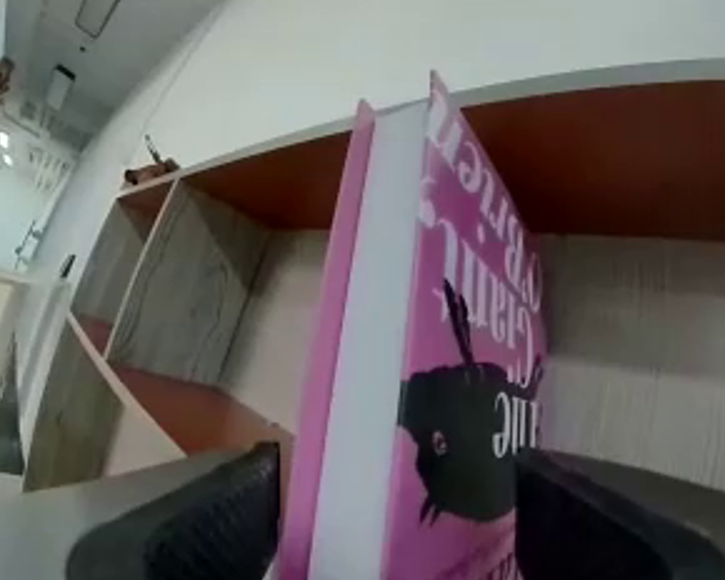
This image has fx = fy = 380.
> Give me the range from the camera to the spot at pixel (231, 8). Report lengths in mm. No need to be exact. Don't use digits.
One thousand four hundred sixty-nine millimetres.
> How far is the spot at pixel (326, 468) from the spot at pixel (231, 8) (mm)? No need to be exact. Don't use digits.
Two thousand thirty-two millimetres.
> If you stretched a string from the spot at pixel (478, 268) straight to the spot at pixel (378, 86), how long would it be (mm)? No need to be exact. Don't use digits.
Four hundred seven millimetres.
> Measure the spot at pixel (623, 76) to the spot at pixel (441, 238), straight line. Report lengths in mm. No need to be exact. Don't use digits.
One hundred five millimetres.
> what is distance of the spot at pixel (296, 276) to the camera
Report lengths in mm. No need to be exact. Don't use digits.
Four hundred five millimetres.
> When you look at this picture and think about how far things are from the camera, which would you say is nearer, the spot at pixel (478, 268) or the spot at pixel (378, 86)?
The spot at pixel (478, 268).
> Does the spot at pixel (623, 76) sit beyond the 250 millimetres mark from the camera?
Nope.
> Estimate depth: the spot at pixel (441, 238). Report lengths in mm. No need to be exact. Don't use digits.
One hundred six millimetres.
